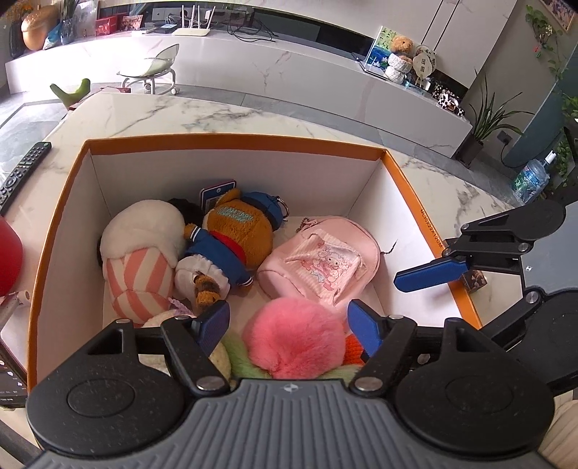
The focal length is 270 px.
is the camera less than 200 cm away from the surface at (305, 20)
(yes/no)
Yes
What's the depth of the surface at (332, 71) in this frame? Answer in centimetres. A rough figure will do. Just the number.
120
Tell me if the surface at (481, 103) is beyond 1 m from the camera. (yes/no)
Yes
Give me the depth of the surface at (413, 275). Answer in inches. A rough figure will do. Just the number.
7
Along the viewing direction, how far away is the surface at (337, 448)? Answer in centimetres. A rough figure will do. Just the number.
4
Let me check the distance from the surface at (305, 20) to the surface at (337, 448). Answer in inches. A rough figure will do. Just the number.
68
